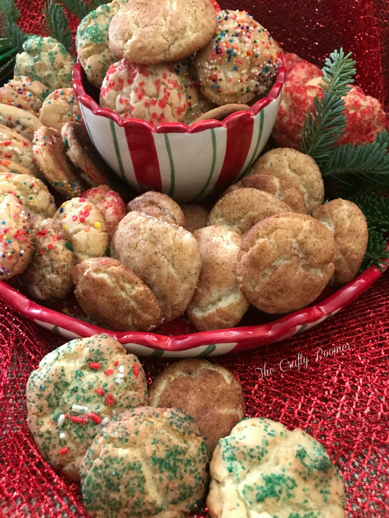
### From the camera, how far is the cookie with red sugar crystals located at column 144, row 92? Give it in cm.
about 52.8 centimetres

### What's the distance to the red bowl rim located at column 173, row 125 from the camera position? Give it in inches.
about 20.4 inches

